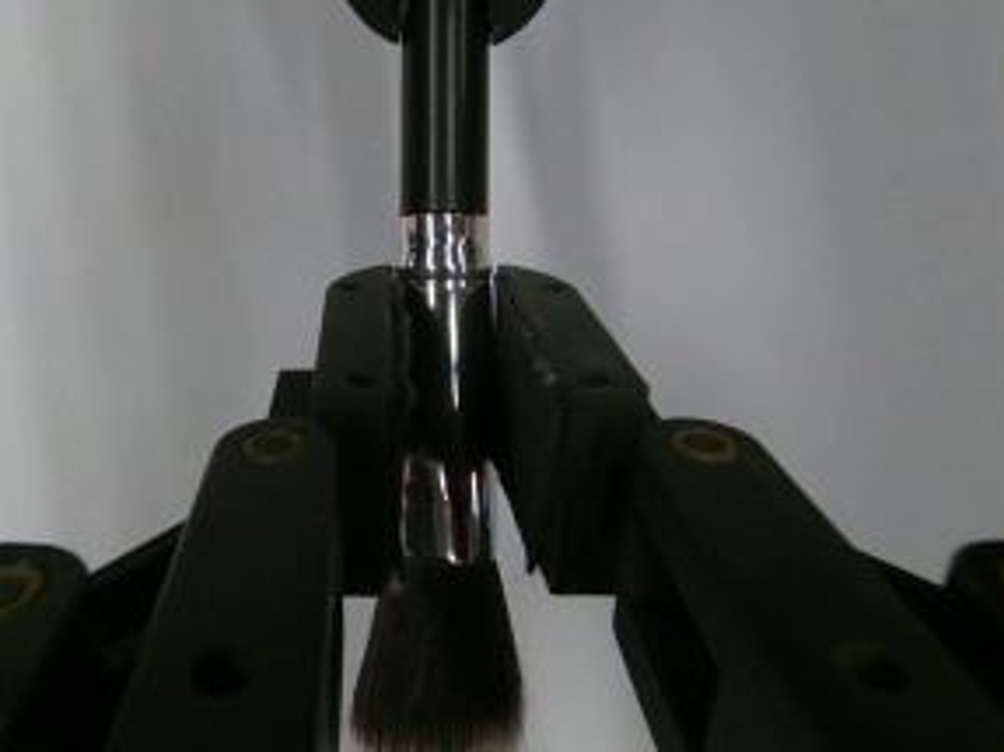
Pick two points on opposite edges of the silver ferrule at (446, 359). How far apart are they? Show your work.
Physical size: about 4.0 cm
Edge pixels: (446, 215), (446, 557)
Apparent size = 557 - 215 = 342 px
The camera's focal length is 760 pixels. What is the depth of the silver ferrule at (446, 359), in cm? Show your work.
Distance = focal length * physical size / apparent size = 760 * 4.0 / 342 = 8.9 cm
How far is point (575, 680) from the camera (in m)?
0.145
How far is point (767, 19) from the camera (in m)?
0.143
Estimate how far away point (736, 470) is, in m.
0.069
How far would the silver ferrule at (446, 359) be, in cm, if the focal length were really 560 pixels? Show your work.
Distance = focal length * physical size / apparent size = 560 * 4.0 / 342 = 6.5 cm
